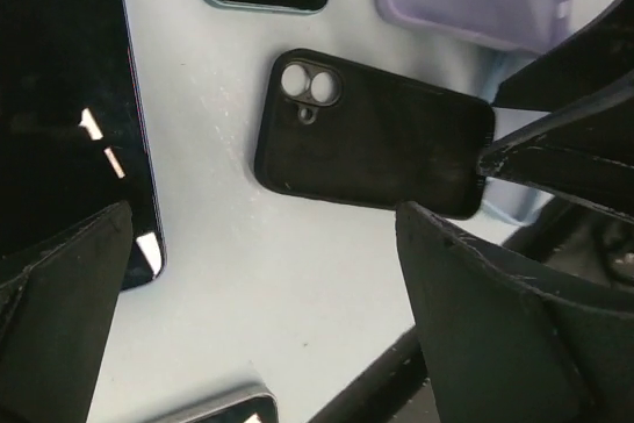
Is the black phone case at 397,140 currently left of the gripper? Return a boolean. false
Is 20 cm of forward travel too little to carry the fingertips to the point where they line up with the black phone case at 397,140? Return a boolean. false
